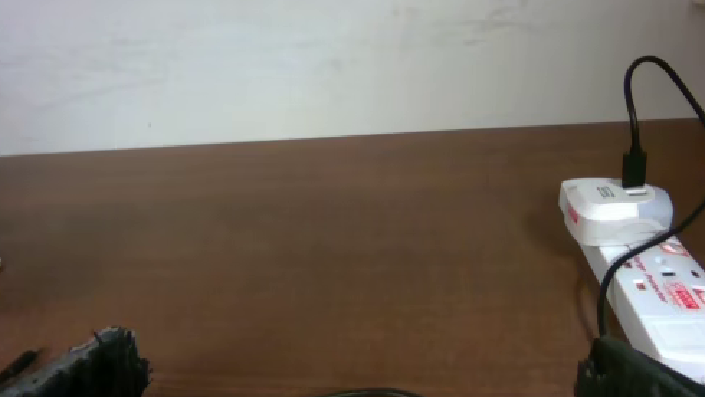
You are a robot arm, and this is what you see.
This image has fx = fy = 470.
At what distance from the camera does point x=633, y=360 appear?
roughly 7.9 centimeters

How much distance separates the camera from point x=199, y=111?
roughly 63.7 centimeters

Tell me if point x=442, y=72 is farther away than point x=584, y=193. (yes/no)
yes

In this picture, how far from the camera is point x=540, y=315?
roughly 32.8 centimeters

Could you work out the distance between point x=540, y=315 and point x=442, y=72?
roughly 35.3 centimeters

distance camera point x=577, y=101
roughly 58.8 centimeters

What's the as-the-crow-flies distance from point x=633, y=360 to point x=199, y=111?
roughly 63.1 centimeters

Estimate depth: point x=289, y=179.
roughly 54.5 centimeters

